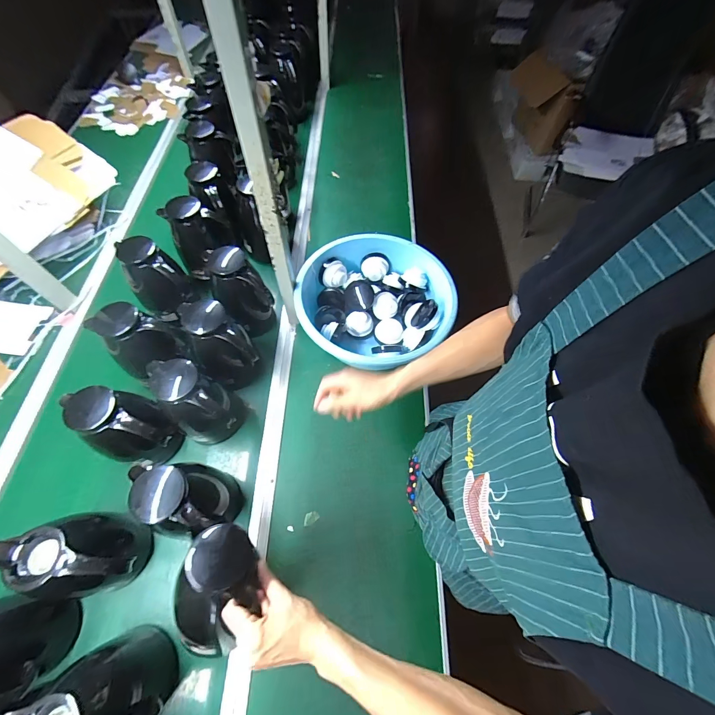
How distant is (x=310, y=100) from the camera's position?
147.7 centimetres

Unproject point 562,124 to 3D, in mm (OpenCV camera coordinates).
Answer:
(1273, -1446, 2057)

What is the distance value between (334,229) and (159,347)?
2.617 feet

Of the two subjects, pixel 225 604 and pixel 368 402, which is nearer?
pixel 225 604

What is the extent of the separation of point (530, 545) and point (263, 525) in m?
0.521

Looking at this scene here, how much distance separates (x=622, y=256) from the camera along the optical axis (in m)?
0.217

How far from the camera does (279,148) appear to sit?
1061 mm

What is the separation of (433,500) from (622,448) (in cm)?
38.0

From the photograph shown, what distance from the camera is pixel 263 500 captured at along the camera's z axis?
0.677 metres

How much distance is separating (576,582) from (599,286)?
0.658 feet

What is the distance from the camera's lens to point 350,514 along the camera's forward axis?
27.08 inches

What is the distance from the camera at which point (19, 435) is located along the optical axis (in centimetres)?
73.8

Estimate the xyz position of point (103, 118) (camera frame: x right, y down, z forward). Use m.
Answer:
(-0.972, -0.914, 1.268)

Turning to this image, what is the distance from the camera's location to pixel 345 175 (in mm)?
1222

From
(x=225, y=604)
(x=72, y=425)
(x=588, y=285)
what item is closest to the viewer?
(x=588, y=285)

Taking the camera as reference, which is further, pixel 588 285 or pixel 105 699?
pixel 105 699

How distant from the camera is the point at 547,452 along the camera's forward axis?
0.801 feet

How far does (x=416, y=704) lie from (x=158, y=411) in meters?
0.588

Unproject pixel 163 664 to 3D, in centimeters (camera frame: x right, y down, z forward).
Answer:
(-31.9, 50.6, 54.6)

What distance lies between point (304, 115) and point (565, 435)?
1.468 metres

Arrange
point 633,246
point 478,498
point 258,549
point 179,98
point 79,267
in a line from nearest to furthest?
point 633,246 → point 478,498 → point 258,549 → point 79,267 → point 179,98

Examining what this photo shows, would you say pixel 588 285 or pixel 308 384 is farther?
pixel 308 384

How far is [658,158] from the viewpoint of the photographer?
8.31 inches
